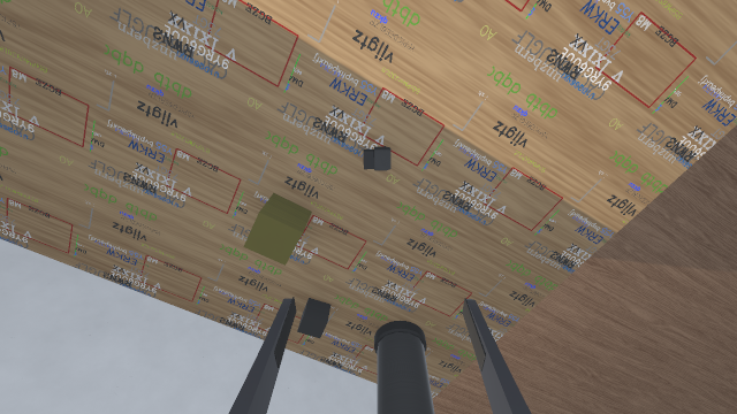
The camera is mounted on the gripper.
How far does the cube @ [314, 317] lie from the point of view of this shot? Give it in millimetres. -> 469 millimeters.
how far away is the block @ [278, 229] from the camera in this shot
Give it in millimetres. -> 374 millimeters, roughly.
Now find how far the block @ [278, 229] is from the plug @ [377, 159]. Give it in millimetres. -> Around 150 millimeters, point to point.
What distance separates the plug @ [377, 159] from the camera? Give it in millimetres. -> About 373 millimeters from the camera.
